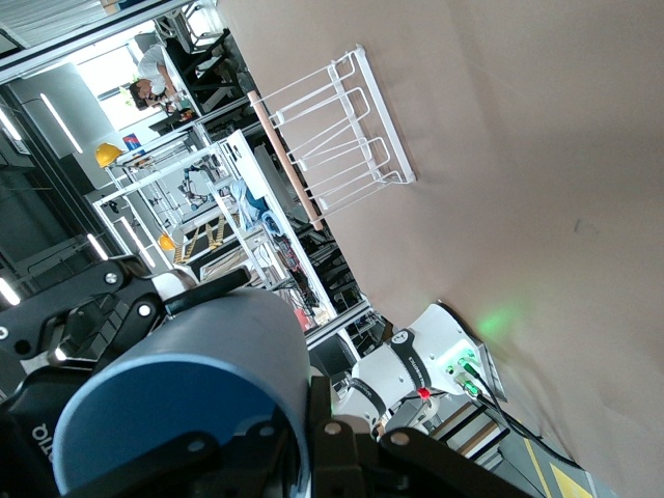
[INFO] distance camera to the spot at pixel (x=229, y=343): 5.2 in
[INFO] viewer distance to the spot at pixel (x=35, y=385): 7.9 in
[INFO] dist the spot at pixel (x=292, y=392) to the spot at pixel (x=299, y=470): 0.9 in
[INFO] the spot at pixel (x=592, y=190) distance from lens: 14.9 in
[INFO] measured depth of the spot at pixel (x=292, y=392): 5.2 in
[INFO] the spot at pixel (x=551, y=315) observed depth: 21.4 in
